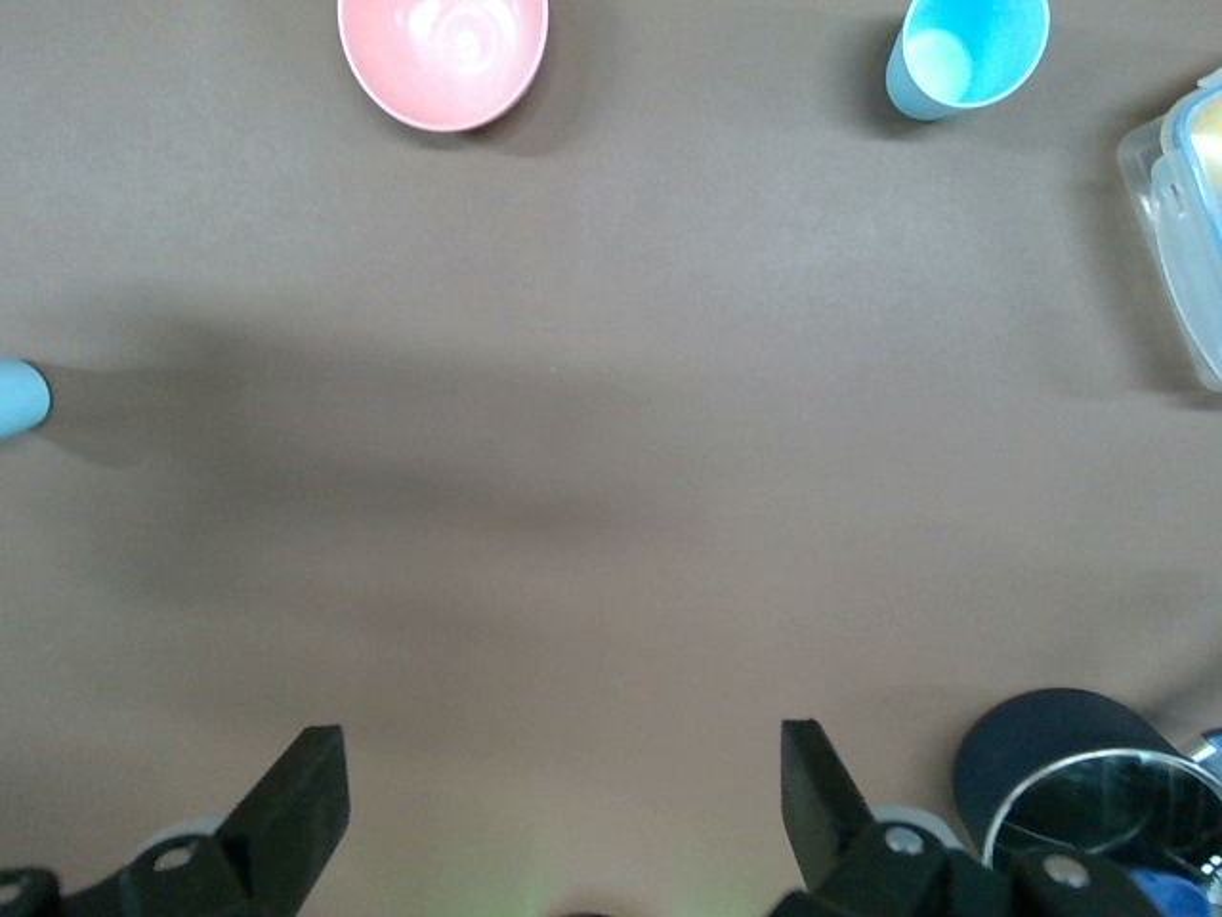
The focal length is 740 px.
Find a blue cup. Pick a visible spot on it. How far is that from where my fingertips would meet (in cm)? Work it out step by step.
Where the fingertips would meet: pixel (566, 730), depth ≈ 16.4 cm
Blue cup: pixel (23, 386), depth ≈ 57.3 cm
Forward = object depth - fingertip depth = 57.3 - 16.4 = 40.9 cm
Right of the fingertips ≈ -45.3 cm
Down from the fingertips ≈ -11.8 cm
Total distance = √(forward² + right² + down²) = √(40.9² + (-45.3)² + (-11.8)²) = 62.2 cm
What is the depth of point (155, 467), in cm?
61.2
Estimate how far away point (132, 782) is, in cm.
69.4
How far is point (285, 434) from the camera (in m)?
0.592
